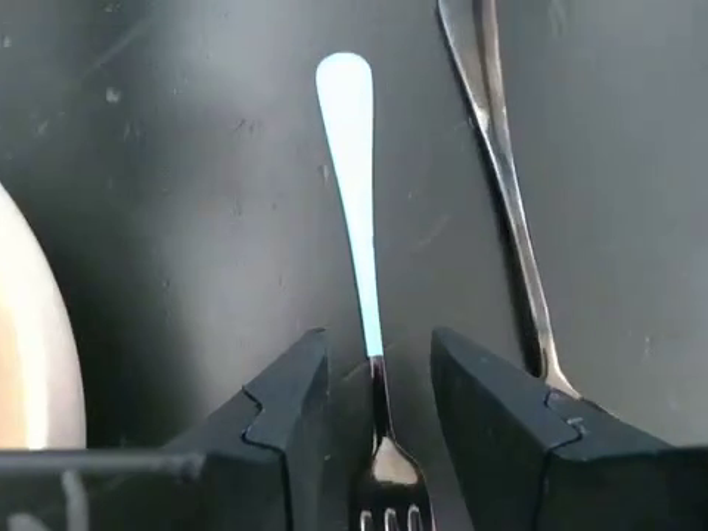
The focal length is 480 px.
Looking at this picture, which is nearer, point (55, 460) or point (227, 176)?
point (55, 460)

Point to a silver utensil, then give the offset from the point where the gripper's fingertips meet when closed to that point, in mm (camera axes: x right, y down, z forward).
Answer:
(500, 176), offset (36, -46, 32)

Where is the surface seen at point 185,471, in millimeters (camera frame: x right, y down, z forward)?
(-12, 15, 34)

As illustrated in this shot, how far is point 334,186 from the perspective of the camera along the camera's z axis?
0.142 meters

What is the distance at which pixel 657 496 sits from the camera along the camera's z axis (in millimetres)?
43

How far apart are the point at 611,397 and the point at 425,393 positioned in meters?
0.050

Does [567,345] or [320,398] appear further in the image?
[567,345]

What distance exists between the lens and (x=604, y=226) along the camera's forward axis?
141 millimetres

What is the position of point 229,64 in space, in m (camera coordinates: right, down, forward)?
(-0.040, -0.064, 0.151)

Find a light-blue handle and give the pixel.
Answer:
[347, 162]

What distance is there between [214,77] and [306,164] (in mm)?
42

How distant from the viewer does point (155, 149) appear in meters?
0.143

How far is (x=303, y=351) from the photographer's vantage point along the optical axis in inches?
3.57

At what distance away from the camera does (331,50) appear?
15.3cm

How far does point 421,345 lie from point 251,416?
0.074m

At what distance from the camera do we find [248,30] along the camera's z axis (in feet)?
0.506

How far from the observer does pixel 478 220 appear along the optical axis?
5.53 inches

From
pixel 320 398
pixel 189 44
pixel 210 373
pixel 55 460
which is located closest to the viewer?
pixel 55 460

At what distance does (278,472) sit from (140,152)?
0.119 metres
